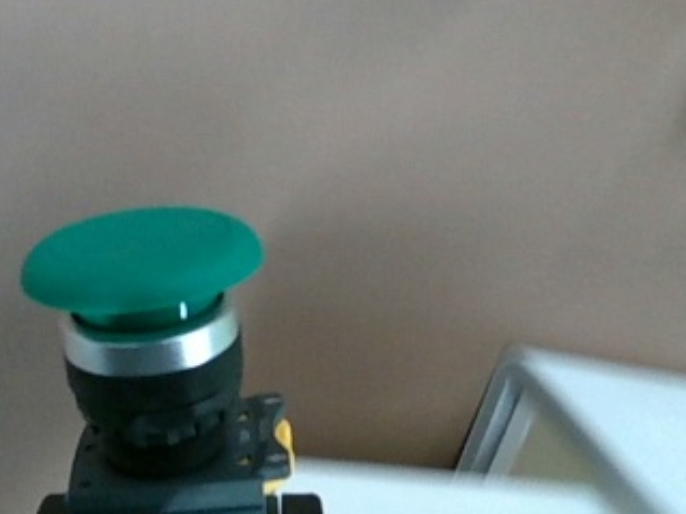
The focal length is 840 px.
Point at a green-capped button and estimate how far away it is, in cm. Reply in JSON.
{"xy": [136, 267], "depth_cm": 13.2}
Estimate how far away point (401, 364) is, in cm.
35.8
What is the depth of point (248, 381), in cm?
35.1
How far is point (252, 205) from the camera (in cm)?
31.8
